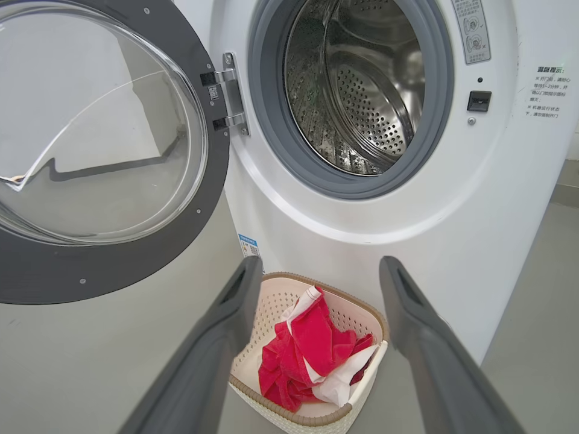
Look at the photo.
[request] Let me know the depth of the spot at pixel <32, 209>. Roughly is fine.
[reply] 390 millimetres
[request] What's the as-the-crow-flies distance from the spot at pixel <404, 389> to the spot at pixel <273, 410>? Roughly is fine.
[reply] 267 millimetres
[request] Tell me whether the spot at pixel <273, 410> is closer to the camera than the spot at pixel <566, 141>. Reply YES or NO.
[reply] NO
[request] From this vantage point, how far off is the spot at pixel <306, 136>? Roughly is fine.
[reply] 624 millimetres
[request] Measure the spot at pixel <306, 136> to the spot at pixel <32, 209>, straight line. Roughly is fine.
[reply] 456 millimetres
[request] Has the spot at pixel <264, 31> got more than 200 millimetres of space between it and the camera? Reply YES or NO.
[reply] YES
[request] Measure how far the spot at pixel <264, 31> and the spot at pixel <201, 98> are from each other. Roughly is fine.
[reply] 144 millimetres
